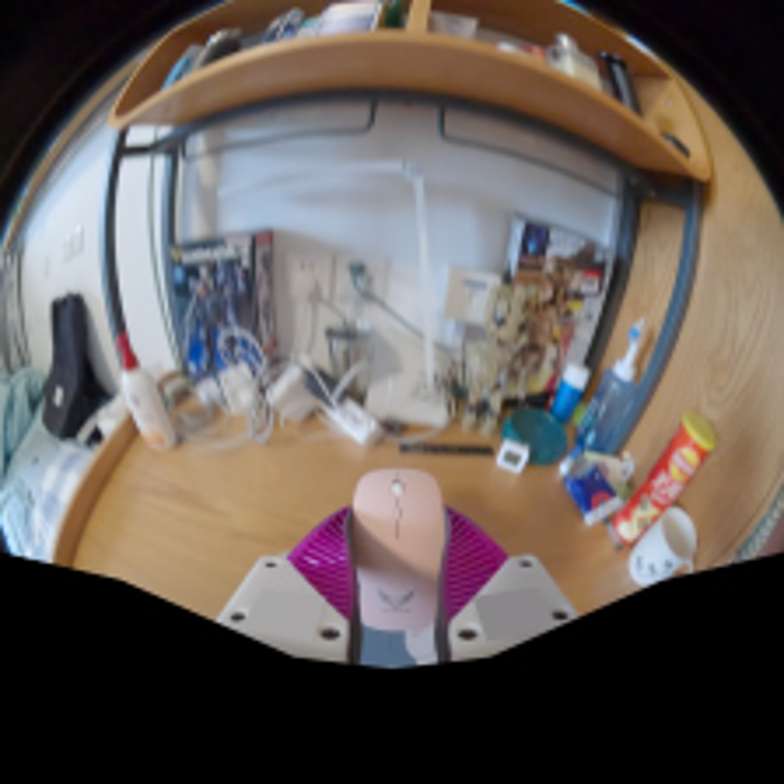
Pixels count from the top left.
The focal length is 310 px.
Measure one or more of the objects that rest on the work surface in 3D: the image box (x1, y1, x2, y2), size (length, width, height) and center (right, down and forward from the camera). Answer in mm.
1. small white digital thermometer: [497, 441, 528, 472], [52, 19, 40], [194, 105, 457] mm

